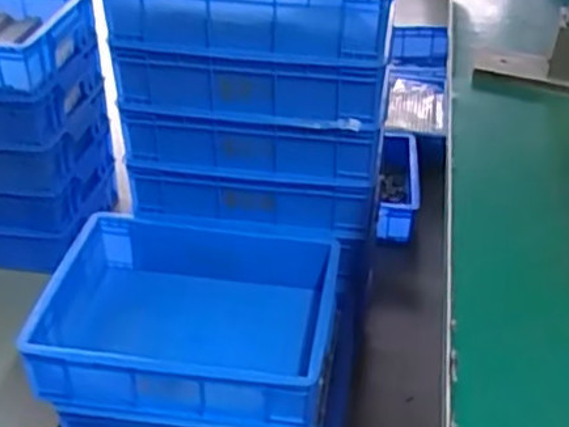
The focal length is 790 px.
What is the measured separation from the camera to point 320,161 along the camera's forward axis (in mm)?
1182

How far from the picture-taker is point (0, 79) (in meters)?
1.38

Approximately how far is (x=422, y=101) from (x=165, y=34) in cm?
103.6

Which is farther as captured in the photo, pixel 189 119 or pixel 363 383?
pixel 363 383

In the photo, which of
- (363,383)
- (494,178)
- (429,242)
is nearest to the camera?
(494,178)

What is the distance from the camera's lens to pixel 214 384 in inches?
42.14

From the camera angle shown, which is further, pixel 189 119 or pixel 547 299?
pixel 189 119

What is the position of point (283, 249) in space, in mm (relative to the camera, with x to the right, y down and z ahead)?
(0, 57, 1280)

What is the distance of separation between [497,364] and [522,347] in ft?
0.08

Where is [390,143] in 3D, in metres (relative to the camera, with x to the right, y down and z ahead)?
(0.248, -0.165, 1.822)

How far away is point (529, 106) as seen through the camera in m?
0.74

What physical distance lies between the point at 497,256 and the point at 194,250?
2.662ft

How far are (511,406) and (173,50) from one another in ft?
2.60

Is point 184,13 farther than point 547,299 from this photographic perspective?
Yes

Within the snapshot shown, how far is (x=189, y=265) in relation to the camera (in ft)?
4.32

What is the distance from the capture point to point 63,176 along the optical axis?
1.53m

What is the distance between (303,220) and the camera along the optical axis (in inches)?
49.17

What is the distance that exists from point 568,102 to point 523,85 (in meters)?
0.05

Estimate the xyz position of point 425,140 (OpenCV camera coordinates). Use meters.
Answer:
(0.330, -0.171, 1.813)

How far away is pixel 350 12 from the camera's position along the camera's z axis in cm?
103.9

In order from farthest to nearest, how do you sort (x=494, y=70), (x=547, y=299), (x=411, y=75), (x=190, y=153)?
(x=411, y=75), (x=190, y=153), (x=494, y=70), (x=547, y=299)

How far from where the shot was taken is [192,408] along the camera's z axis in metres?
1.09

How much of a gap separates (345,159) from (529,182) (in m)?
0.56
